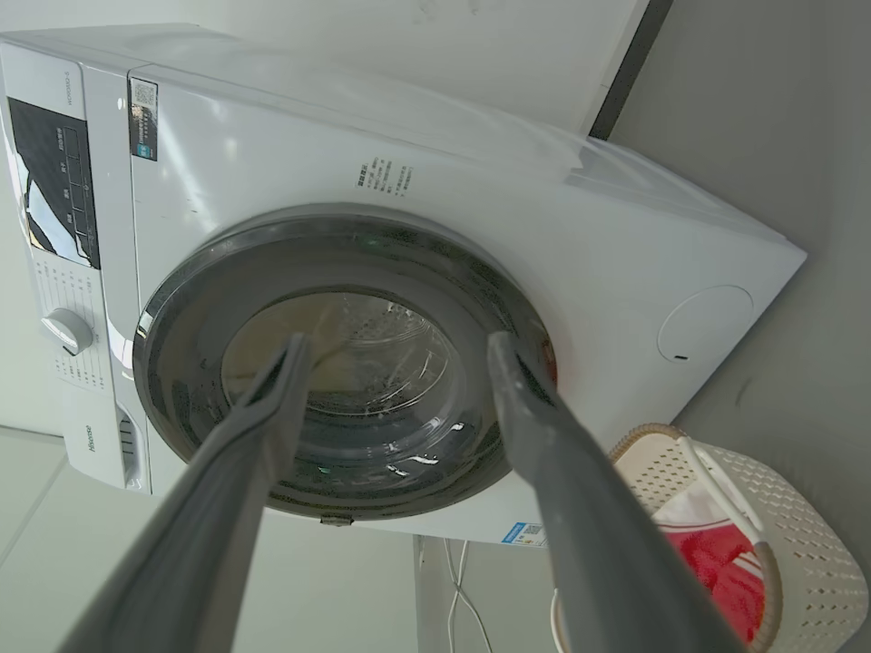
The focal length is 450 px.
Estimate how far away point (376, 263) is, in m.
0.425
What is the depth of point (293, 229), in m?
0.394
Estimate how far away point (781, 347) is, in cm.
51.3
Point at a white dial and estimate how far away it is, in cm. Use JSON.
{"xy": [67, 329], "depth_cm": 50.2}
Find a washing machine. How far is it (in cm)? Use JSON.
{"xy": [265, 193], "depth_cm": 41.7}
